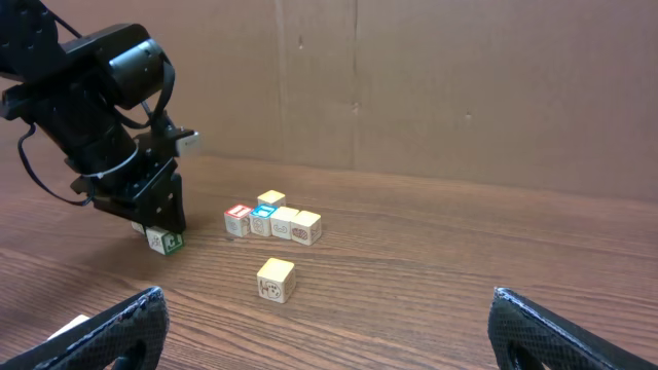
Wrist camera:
I want to know how far the drawing seen at <298, 231> is from the camera.
A. 0.255 m
B. 0.431 m
C. 0.151 m
D. 0.089 m
B
need to line the fingers up with the drawing seen at <298, 231>, which way, left or right?
A. left
B. right
A
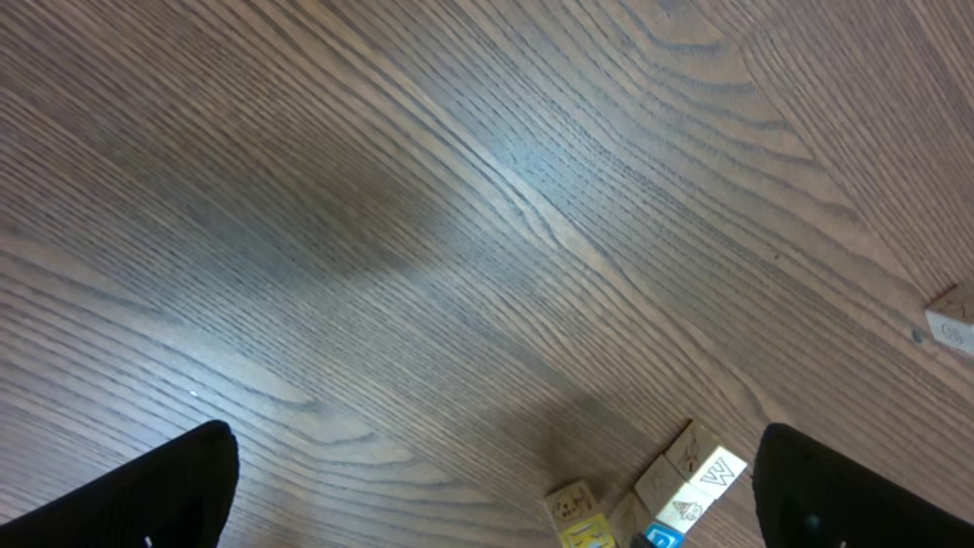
I want to know how far the W-sided cube seen at <951, 309> is from the camera.
A. 0.328 m
B. 0.170 m
C. 0.045 m
D. 0.088 m
A
need to line the fingers up with the W-sided cube seen at <951, 309>, which way, left or right?
A. right
B. left
A
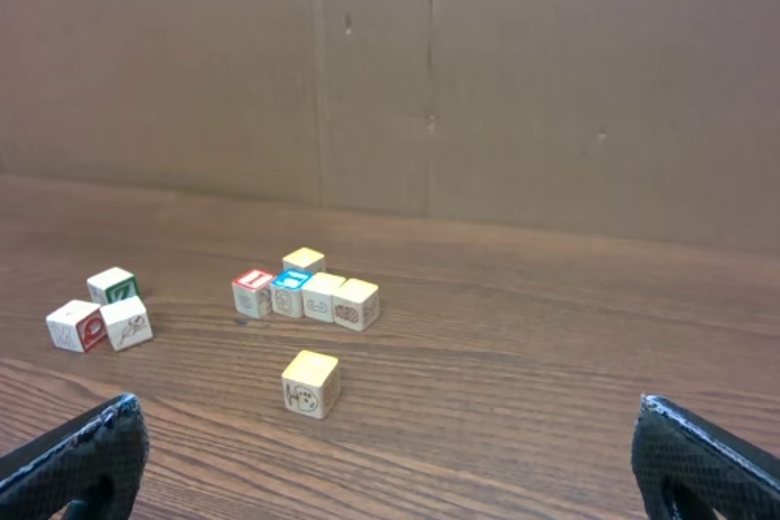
I want to know how far the drawing seen at <347, 312> is from the camera.
A. 0.169 m
B. 0.430 m
C. 0.269 m
B
need to line the fingers up with the drawing seen at <347, 312>, which way, left or right?
A. right
B. left
B
